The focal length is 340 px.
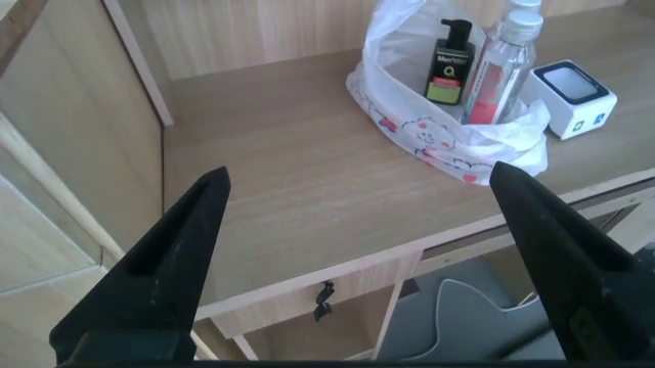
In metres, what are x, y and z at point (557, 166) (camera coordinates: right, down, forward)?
(0.329, -0.046, 0.480)

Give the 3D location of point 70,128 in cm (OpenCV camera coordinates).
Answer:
(-18.5, -5.1, 23.8)

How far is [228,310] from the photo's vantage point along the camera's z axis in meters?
0.367

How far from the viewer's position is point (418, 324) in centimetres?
102.6

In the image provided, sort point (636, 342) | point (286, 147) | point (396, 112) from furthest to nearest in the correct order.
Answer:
point (286, 147), point (396, 112), point (636, 342)

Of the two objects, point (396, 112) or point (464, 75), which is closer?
point (396, 112)

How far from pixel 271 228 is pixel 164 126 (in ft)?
0.885

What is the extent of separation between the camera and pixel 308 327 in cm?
89.1

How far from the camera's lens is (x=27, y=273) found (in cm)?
23.8

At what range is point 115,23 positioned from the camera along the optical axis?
1.338 feet

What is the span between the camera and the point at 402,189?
0.449 meters

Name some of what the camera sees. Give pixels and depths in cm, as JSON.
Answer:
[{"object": "shopping bag", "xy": [410, 122], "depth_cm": 44.2}, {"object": "black pump bottle", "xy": [449, 66], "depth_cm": 51.5}, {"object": "counter", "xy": [287, 204], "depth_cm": 43.2}]

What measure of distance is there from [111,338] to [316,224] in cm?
34.9

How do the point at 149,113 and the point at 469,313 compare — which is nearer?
the point at 149,113

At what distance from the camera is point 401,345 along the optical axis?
991 millimetres

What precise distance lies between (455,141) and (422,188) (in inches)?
2.98

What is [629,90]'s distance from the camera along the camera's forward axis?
2.039 feet

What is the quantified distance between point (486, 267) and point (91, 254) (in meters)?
1.156
